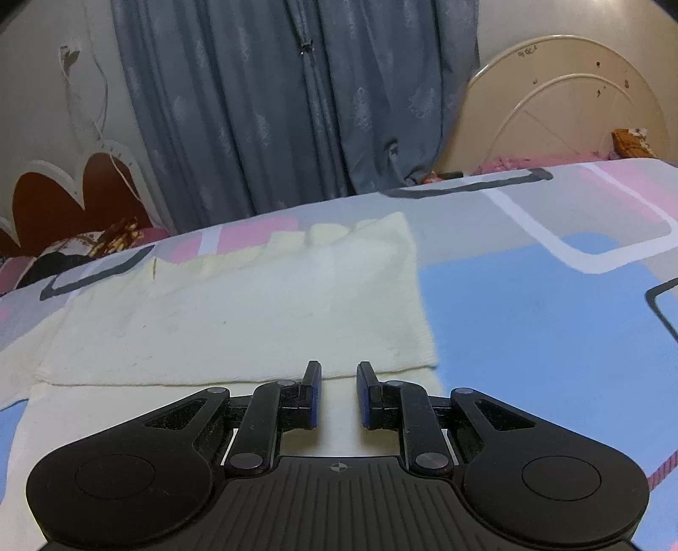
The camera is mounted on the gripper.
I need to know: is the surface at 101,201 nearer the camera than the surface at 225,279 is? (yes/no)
no
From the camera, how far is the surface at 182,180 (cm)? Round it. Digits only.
112
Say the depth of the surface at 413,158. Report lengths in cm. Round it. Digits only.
107
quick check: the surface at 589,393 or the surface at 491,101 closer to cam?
surface at 589,393
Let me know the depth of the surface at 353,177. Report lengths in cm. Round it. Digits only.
114
